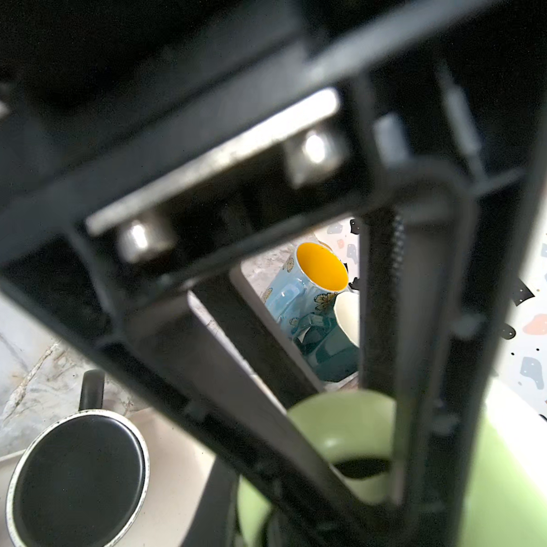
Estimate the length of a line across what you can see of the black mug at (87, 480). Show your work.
True span ≈ 7.9 cm
Edge pixels: (34, 440), (135, 517)
Span in the image = sqrt((135 - 34)^2 + (517 - 440)^2) = 127 px
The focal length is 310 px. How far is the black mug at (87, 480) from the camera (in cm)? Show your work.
Depth = focal length * true span / span in the image = 310 * 7.9 / 127 = 19.3 cm
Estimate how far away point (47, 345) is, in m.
0.32
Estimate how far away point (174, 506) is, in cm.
28.3
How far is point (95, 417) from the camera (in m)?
0.21
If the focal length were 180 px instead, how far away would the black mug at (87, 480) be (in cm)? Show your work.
Depth = focal length * true span / span in the image = 180 * 7.9 / 127 = 11.2 cm
